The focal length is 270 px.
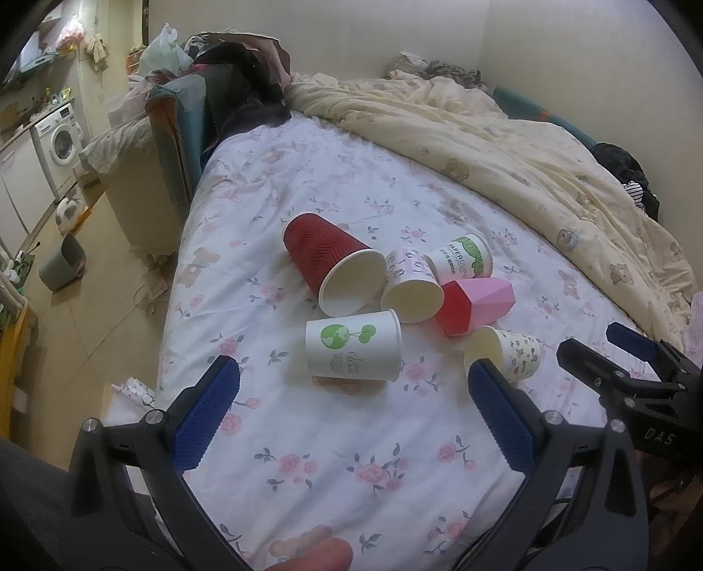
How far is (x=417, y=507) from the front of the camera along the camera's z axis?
17.1 centimetres

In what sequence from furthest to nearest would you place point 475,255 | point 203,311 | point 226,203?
point 226,203 > point 475,255 > point 203,311

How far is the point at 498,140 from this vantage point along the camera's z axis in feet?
2.38

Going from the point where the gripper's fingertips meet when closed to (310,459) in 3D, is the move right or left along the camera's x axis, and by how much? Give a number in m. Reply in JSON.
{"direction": "left", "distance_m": 0.037}

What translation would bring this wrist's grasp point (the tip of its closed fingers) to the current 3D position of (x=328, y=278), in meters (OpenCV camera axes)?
(-0.023, -0.038, 0.124)

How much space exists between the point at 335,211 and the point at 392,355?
0.939 feet

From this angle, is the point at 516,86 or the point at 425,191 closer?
the point at 425,191

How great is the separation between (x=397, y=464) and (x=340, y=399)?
3.35 inches

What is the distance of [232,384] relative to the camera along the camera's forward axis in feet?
0.33

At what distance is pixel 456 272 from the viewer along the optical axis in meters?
0.32

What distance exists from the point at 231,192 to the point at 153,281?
714 millimetres

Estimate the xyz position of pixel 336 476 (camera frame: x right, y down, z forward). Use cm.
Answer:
(-1.4, 16.6, 18.8)

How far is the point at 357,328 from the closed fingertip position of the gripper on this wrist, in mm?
101

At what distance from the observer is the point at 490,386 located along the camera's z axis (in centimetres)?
8.8

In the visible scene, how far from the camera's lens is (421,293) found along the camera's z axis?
0.28 meters

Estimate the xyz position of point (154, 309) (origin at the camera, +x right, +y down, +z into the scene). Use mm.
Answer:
(-711, 98, 774)

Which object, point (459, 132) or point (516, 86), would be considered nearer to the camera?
point (459, 132)

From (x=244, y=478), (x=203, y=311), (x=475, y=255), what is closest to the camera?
(x=244, y=478)

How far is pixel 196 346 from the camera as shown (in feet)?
0.77

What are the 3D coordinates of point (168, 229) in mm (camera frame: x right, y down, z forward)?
(-600, -173, 718)

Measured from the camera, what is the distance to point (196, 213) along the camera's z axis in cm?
38.3

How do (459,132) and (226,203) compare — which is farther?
(459,132)

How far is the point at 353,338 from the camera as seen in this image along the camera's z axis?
0.742ft

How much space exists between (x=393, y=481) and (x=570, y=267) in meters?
0.50

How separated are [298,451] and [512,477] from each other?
0.693 ft

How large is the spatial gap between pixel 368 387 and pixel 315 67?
159.1cm

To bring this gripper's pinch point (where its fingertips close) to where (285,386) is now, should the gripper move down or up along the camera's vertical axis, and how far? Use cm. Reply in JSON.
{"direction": "down", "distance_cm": 6.5}
